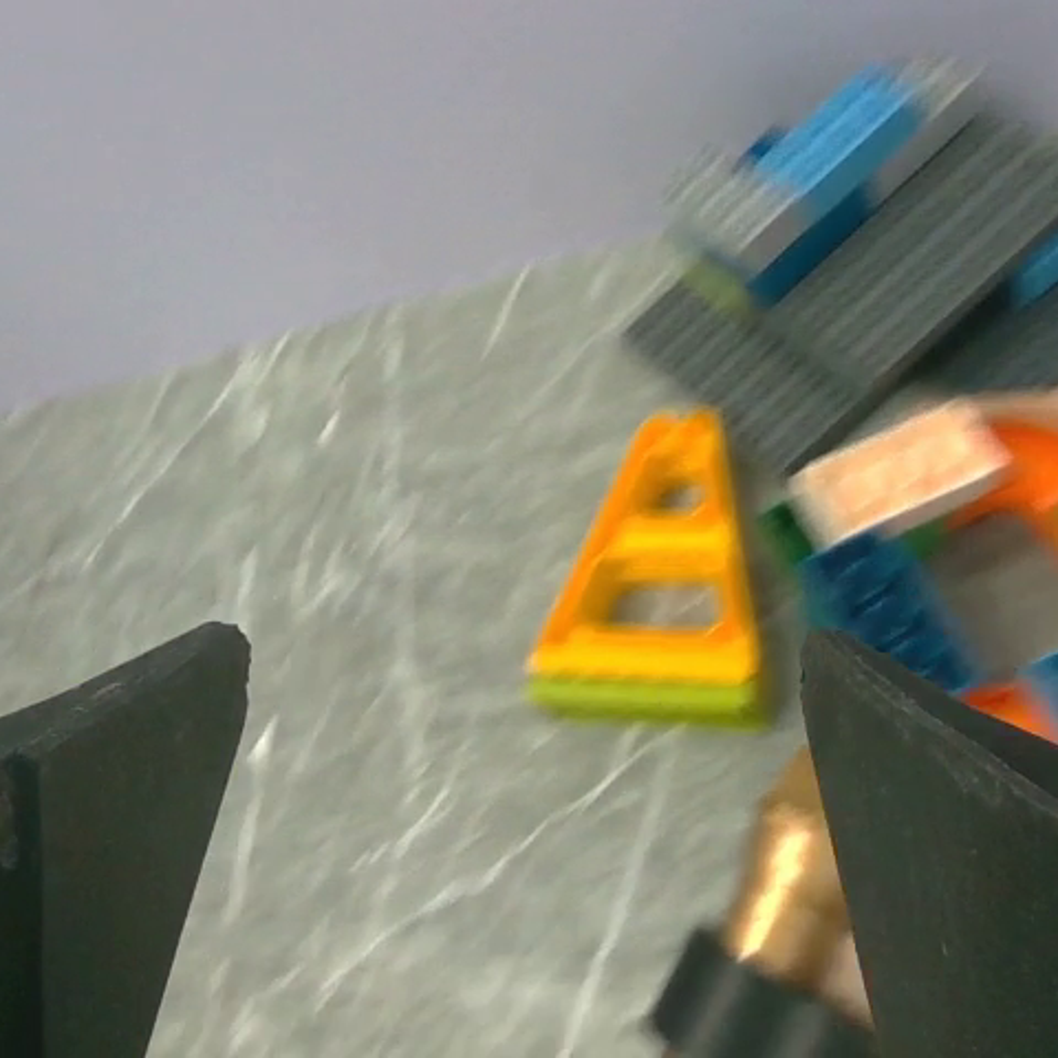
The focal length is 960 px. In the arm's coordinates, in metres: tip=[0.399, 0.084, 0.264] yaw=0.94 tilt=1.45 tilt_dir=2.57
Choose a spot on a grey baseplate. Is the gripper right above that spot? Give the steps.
Grey baseplate: at (926, 245)
Going straight down, the gripper lands at: (833, 917)
Offset right in the image ≈ 0.087 m
Offset up in the image ≈ 0.248 m
Image right, in the arm's axes = (cos(yaw), sin(yaw)) = (cos(0.94), sin(0.94)) = (0.590, 0.808)
Image up, in the arm's axes = (-sin(yaw), cos(yaw)) = (-0.808, 0.590)
Move = offset right * image right + offset up * image up = 0.087 * (0.590, 0.808) + 0.248 * (-0.808, 0.590) = (-0.149, 0.217) m
New position = tip + move = (0.399, 0.084) + (-0.149, 0.217) = (0.250, 0.301) m
Distance to move = sqrt((-0.149)^2 + 0.217^2) = 0.263 m
Lined up (within 0.02 m)? 0.263 >= 0.02, so no
